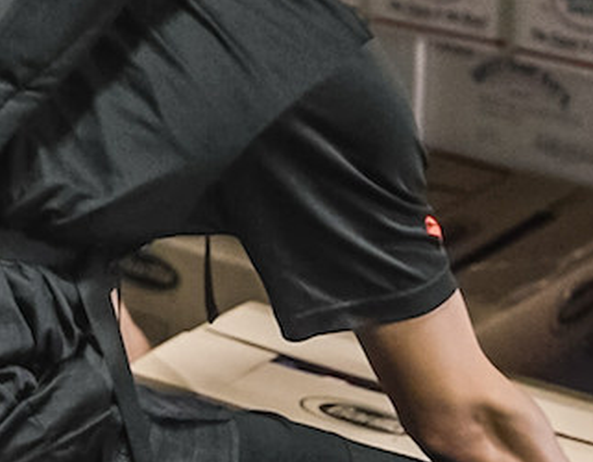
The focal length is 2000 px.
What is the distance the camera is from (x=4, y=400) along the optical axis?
1.85 meters

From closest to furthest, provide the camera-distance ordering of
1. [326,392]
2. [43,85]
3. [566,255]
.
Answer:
[43,85], [326,392], [566,255]

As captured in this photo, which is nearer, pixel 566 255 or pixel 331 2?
pixel 331 2

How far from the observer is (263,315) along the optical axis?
2899 millimetres

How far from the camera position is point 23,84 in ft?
5.82

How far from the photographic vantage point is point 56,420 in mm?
1866

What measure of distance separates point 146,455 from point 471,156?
177cm

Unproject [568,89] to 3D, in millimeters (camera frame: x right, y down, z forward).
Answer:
(465, -242, 3450)

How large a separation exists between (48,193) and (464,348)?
18.0 inches

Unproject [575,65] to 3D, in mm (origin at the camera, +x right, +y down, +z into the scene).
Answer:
(455, -270, 3283)

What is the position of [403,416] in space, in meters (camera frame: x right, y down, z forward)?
(0.11, 0.19, 2.09)

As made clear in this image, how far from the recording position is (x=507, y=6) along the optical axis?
3318 millimetres

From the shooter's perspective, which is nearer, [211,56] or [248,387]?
[211,56]

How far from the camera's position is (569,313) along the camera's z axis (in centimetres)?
312

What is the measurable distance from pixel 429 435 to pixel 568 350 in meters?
1.07

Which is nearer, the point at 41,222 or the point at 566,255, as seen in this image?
the point at 41,222

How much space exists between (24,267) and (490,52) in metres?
1.65

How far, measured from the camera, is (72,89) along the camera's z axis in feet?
6.09

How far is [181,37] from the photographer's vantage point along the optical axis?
185 centimetres

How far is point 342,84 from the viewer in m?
1.85

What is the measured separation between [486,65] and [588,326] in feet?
1.90

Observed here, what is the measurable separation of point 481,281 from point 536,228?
10.4 inches

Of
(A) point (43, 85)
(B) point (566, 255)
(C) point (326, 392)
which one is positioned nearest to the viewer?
(A) point (43, 85)
